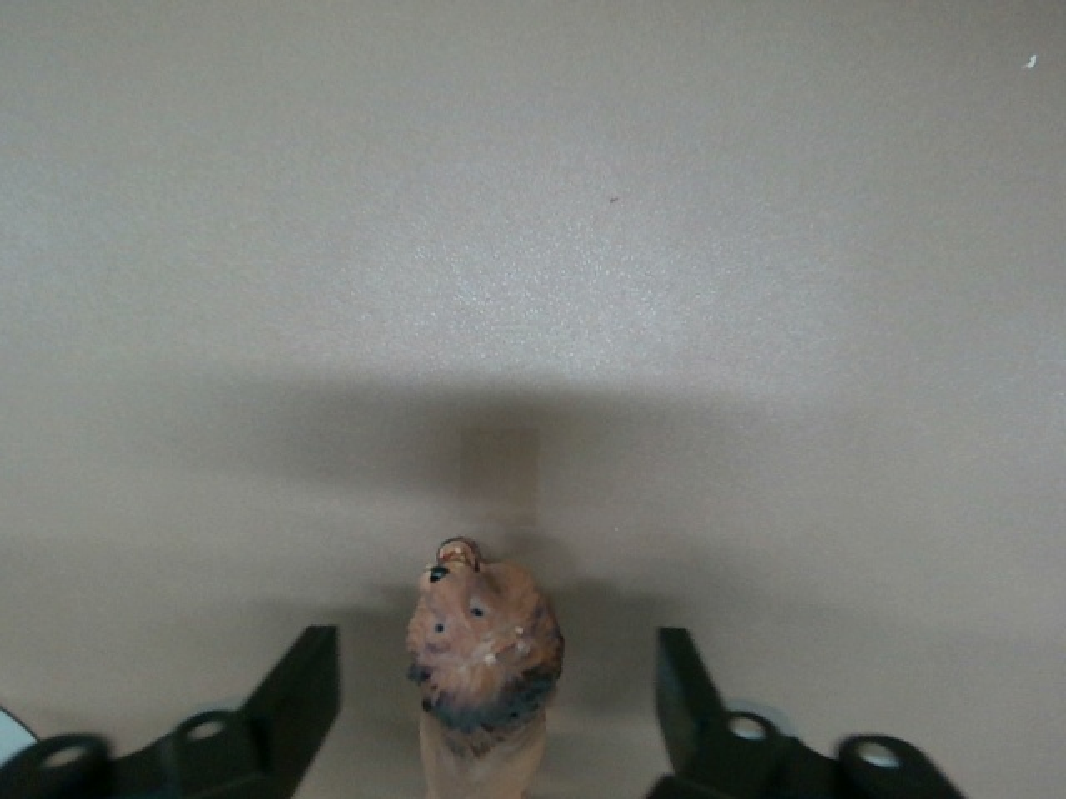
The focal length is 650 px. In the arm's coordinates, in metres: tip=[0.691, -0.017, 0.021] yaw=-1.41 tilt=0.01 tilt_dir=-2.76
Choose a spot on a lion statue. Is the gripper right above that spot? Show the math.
Lion statue: at (483, 646)
Spot straight below the gripper: (497, 650)
Error right in the picture ~ 0.000 m
Error up in the picture ~ 0.019 m
Picture right, in the arm's axes = (cos(yaw), sin(yaw)) = (cos(-1.41), sin(-1.41)) = (0.160, -0.987)
Picture up, in the arm's axes = (-sin(yaw), cos(yaw)) = (0.987, 0.160)
Move = error right * picture right + error up * picture up = 0.000 * (0.160, -0.987) + 0.019 * (0.987, 0.160) = (0.019, 0.003) m
Target = tip + move = (0.691, -0.017) + (0.019, 0.003) = (0.710, -0.014) m
Distance to move = sqrt(0.019**2 + 0.003**2) = 0.019 m
Lined up (within 0.02 m)? 0.019 < 0.02, so yes
